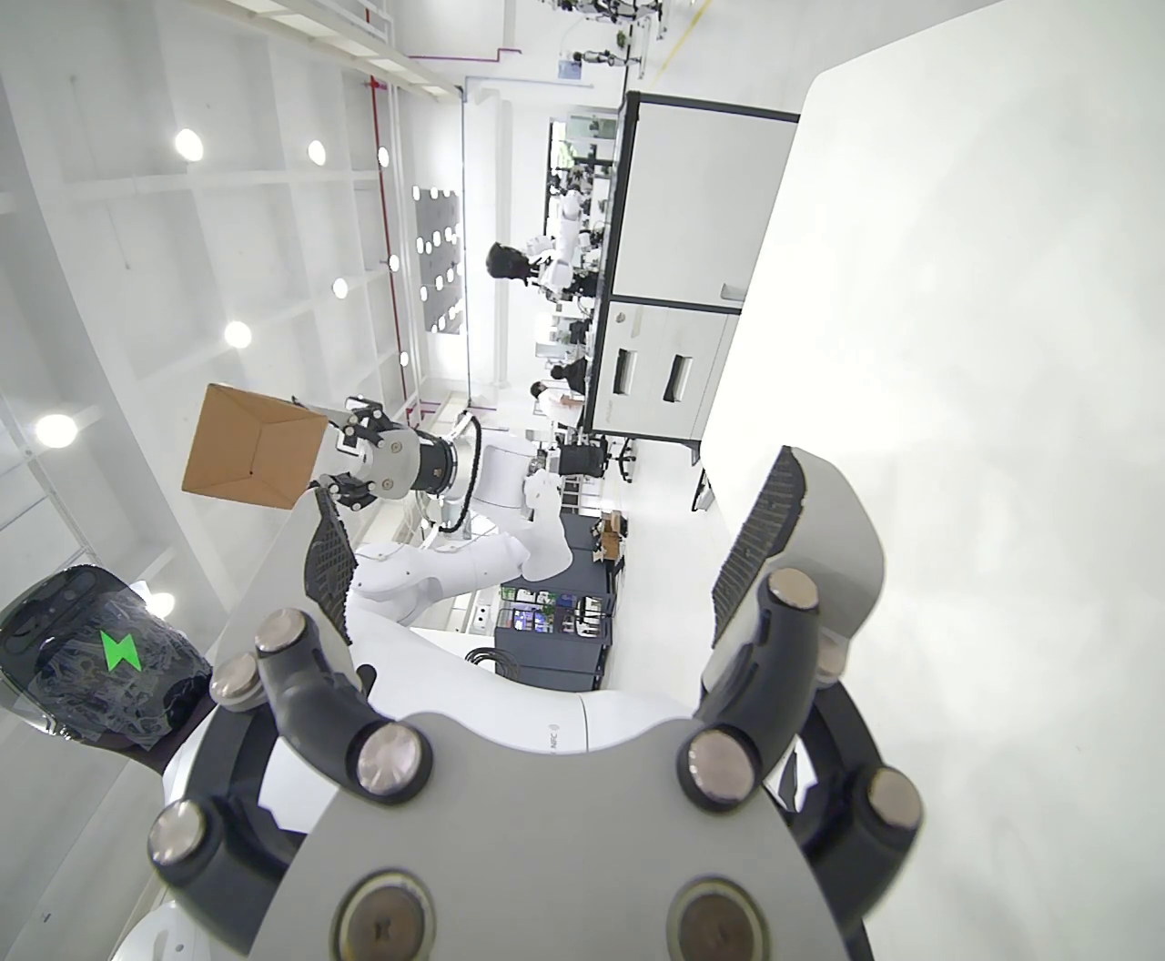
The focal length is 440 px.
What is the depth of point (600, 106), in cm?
510.4
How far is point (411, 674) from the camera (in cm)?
49.3
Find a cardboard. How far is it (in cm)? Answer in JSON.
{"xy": [257, 445], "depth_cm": 32.4}
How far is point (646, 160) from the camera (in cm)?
80.4
